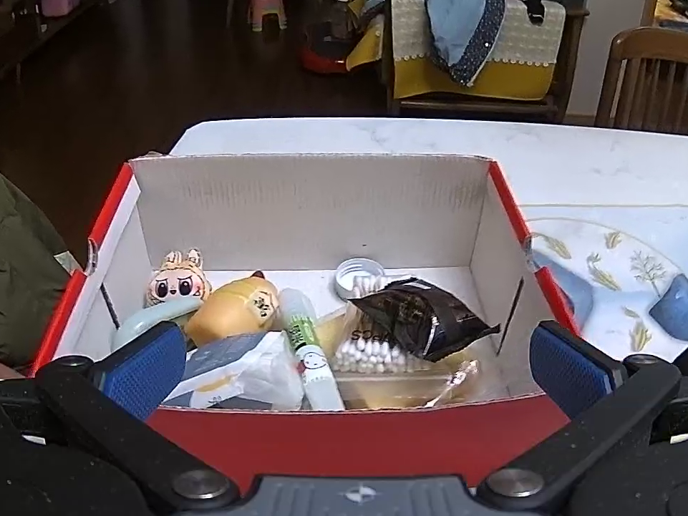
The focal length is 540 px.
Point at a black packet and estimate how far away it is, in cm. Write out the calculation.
Pixel: (422, 316)
Endpoints: (402, 349), (442, 289)
Apparent size = √((442 − 402)² + (349 − 289)²) = 72 px
Actual size ≈ 4.1 cm
Depth = focal length × actual size ÷ apparent size = 540 × 4.1 ÷ 72 = 30.8 cm
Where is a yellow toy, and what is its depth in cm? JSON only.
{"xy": [243, 307], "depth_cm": 34.6}
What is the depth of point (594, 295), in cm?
43.3
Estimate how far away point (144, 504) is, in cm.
5.2
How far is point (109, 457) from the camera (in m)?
0.063
